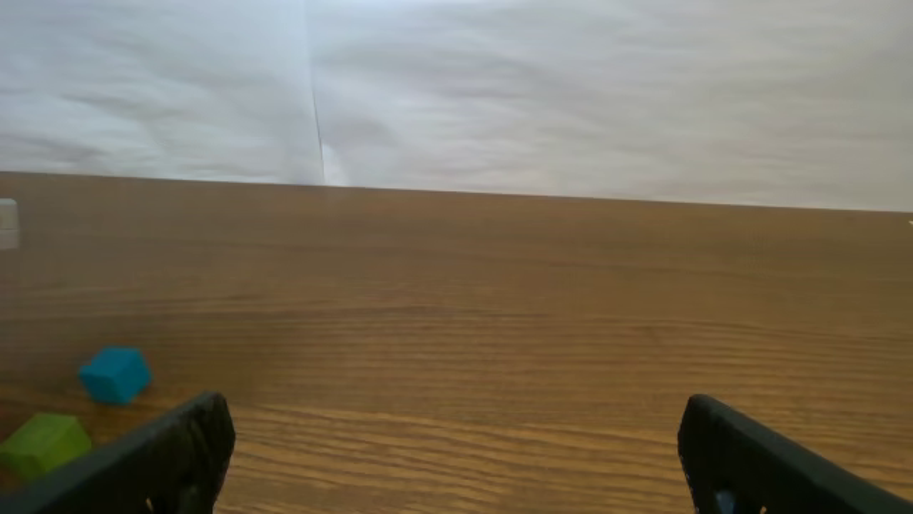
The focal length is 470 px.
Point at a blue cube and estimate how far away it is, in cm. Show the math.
Pixel: (114, 374)
Opposite edges: (97, 353), (135, 397)
Apparent size = √((135 − 97)² + (397 − 353)²) = 58 px
Actual size ≈ 4.0 cm
Depth = focal length × actual size / apparent size = 470 × 4.0 / 58 = 32.4 cm
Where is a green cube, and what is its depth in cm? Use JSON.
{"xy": [43, 443], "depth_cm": 25.8}
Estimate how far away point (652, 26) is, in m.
0.509
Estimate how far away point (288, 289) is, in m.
0.437
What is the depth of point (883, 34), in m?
0.491
